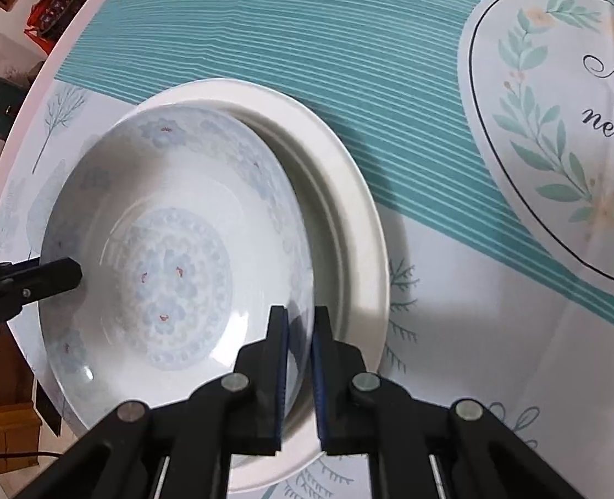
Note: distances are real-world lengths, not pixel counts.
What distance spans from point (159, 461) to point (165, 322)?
0.345 feet

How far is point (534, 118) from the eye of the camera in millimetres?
128

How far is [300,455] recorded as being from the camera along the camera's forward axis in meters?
0.125

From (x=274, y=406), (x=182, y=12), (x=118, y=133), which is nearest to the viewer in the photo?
(x=274, y=406)

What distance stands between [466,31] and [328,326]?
170mm

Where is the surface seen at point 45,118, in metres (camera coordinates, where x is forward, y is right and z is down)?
(0.257, -0.279, -0.135)

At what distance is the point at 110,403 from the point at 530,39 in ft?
1.036

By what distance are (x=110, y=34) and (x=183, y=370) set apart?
0.317 meters

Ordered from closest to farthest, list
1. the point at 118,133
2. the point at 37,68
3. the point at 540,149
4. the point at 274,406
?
the point at 274,406 → the point at 540,149 → the point at 118,133 → the point at 37,68

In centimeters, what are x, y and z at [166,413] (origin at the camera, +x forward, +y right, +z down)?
(7.1, -3.4, 4.1)

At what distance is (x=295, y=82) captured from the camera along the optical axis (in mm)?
168

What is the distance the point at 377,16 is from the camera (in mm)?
158

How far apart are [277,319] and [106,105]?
0.233m

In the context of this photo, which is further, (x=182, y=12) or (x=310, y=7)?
(x=182, y=12)

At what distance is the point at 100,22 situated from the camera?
25.7cm

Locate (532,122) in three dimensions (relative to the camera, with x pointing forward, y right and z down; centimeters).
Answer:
(12.8, 11.1, -5.9)

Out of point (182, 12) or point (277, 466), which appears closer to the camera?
point (277, 466)

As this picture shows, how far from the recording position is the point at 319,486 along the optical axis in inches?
5.40

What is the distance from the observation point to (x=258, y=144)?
0.124 meters

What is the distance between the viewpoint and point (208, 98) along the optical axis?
160 mm

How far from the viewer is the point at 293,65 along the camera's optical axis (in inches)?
6.68

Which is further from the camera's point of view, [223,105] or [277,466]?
[223,105]

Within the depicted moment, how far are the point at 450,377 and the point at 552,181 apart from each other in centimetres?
10.0
